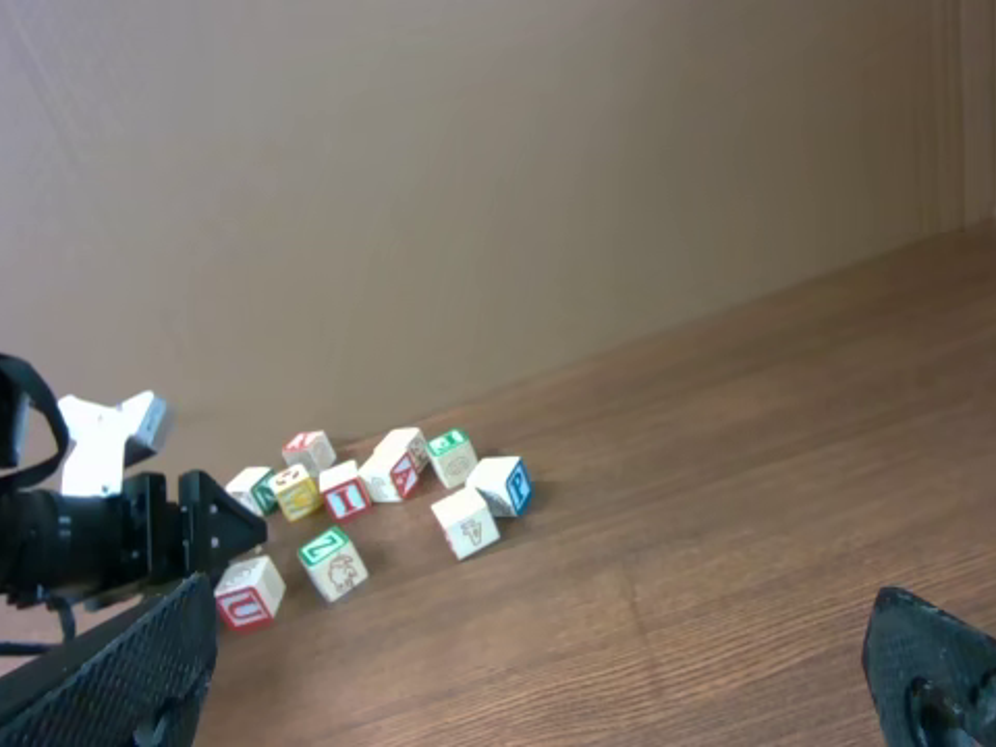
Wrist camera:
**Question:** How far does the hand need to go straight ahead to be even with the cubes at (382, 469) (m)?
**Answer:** ~0.360 m

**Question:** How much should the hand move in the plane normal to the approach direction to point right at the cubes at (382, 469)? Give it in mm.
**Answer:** Left by 122 mm, then down by 207 mm

